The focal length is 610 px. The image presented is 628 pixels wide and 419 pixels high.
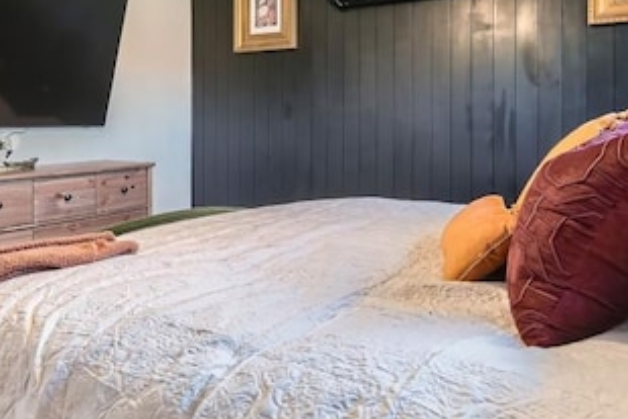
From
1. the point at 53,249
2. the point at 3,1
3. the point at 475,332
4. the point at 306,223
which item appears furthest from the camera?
the point at 3,1

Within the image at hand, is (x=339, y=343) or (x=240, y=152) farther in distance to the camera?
(x=240, y=152)

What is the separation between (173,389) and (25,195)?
2.45 metres

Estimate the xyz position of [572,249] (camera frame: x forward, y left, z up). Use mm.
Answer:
(1146, -451, -65)

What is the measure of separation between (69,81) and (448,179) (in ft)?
7.96

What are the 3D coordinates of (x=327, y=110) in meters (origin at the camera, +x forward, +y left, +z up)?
(4.24, -0.08, 0.70)

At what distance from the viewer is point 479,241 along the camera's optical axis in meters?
1.58

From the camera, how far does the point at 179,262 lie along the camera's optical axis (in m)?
1.64

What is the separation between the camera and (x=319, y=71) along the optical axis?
4.23m

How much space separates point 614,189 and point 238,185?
3735 mm

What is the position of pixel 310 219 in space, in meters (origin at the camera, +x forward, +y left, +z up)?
(2.38, 0.02, -0.03)

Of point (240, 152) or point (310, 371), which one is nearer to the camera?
point (310, 371)

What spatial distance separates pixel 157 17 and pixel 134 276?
342 centimetres

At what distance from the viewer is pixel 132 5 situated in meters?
4.16

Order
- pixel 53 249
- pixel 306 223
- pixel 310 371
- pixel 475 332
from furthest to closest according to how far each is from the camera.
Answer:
pixel 306 223, pixel 53 249, pixel 475 332, pixel 310 371

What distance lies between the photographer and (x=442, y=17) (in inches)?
148

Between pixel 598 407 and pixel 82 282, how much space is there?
104 cm

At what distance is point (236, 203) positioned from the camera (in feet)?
15.4

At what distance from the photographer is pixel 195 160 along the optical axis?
4832 millimetres

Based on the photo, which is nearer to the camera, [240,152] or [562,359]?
[562,359]

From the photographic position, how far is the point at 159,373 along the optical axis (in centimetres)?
105

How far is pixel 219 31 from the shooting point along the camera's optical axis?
456 cm

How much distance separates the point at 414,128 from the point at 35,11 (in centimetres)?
239
